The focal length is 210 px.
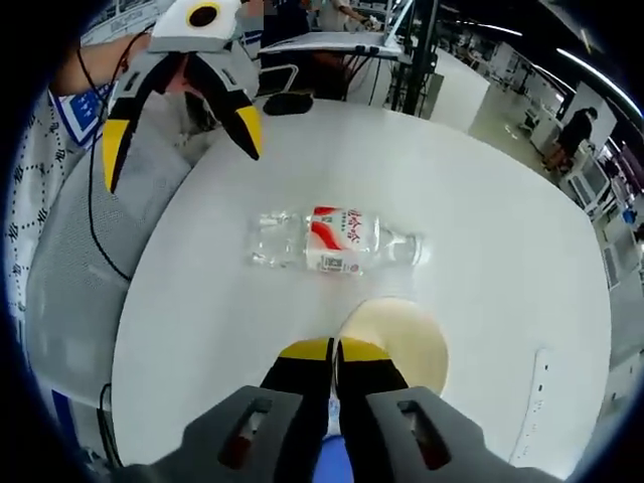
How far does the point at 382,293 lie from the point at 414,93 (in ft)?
1.69

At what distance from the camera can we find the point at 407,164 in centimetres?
29.8

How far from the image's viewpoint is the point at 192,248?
0.722 feet

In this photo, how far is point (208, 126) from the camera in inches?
17.39

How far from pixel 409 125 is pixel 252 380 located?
1.577 ft

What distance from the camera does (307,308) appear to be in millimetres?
197

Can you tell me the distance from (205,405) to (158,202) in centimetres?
28.1

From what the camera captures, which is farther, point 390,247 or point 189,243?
point 189,243

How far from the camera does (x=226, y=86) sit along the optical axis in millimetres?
126

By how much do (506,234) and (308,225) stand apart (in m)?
0.30

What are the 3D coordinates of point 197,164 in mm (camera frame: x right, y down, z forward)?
(-228, -137, 291)

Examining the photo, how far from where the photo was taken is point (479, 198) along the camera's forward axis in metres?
0.28

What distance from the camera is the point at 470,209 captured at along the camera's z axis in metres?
0.27

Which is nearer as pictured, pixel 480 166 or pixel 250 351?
pixel 250 351

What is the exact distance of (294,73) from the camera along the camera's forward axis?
3.345 ft

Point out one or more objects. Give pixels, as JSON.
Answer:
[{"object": "cream paper bowl", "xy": [408, 338]}, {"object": "grey mesh chair", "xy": [69, 292]}, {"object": "clear water bottle", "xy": [331, 242]}, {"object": "white power strip", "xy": [531, 418]}]

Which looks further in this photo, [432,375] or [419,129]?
[419,129]

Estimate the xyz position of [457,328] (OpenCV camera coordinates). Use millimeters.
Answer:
(136, 91, 188)
